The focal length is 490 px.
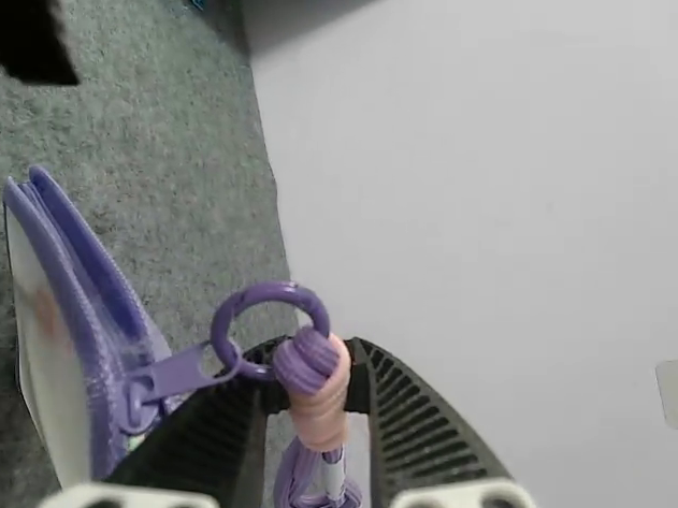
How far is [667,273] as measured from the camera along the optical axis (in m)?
0.393

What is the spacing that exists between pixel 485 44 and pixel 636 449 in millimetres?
368

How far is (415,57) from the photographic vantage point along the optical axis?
466mm

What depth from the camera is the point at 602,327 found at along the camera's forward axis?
41.2 centimetres

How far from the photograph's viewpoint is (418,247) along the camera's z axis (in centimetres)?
46.9

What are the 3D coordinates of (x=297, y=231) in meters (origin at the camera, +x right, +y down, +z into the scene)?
(-0.044, -0.024, 0.515)

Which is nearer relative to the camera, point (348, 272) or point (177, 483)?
point (177, 483)

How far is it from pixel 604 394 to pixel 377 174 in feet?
0.910

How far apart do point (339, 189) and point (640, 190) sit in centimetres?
26.5

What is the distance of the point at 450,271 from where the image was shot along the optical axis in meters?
0.460

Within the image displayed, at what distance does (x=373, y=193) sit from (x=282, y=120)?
131 mm

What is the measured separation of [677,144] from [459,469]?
406 millimetres

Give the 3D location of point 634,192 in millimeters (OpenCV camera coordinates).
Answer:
(241, -50, 402)

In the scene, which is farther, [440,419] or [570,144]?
[570,144]

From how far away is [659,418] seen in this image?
1.299 feet

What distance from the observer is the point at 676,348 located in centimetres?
39.2

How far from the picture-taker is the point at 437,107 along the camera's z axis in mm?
458

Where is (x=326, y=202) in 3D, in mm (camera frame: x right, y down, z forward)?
(-13, -53, 504)

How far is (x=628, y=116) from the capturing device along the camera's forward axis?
401mm

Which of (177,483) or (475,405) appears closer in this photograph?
(177,483)

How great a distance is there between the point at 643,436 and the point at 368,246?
0.925 ft
